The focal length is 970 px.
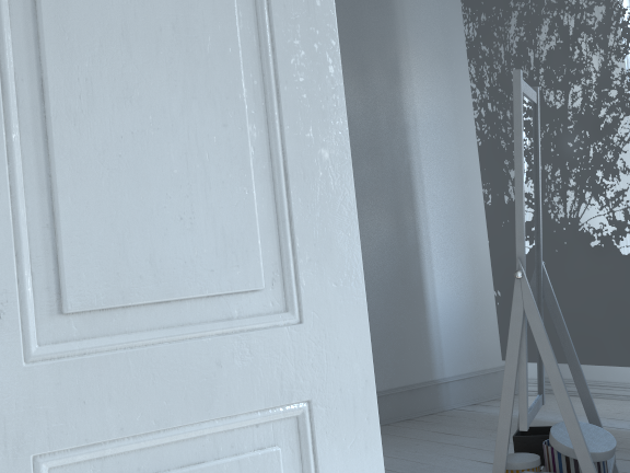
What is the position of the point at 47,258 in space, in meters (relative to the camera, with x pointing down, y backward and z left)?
(0.03, -1.23, 0.34)

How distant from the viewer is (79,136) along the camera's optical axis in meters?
1.26

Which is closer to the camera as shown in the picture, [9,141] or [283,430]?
[9,141]

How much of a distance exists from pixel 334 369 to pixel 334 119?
0.38 metres

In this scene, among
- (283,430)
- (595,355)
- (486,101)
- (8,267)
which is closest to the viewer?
(8,267)

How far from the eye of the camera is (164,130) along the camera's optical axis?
1329mm

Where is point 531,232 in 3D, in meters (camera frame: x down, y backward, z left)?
(-0.01, -3.35, -0.74)

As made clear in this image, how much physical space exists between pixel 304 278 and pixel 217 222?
0.55 feet

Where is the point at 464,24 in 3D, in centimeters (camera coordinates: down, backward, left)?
(-131, -601, -92)

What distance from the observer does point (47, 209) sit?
1232 millimetres

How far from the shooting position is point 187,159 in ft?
4.42

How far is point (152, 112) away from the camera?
132 cm

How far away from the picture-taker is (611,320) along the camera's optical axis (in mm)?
4898

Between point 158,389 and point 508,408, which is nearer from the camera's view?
point 158,389

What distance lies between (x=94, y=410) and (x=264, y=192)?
398 mm

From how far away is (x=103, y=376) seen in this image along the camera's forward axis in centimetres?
125

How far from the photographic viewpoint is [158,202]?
132cm

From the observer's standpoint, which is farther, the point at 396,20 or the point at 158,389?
the point at 396,20

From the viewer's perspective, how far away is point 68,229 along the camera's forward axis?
4.06 feet

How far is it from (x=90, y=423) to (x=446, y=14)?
5074 mm

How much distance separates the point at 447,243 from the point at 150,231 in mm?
4601

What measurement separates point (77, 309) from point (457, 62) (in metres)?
4.99

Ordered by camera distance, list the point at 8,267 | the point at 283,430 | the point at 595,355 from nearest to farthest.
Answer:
the point at 8,267 < the point at 283,430 < the point at 595,355
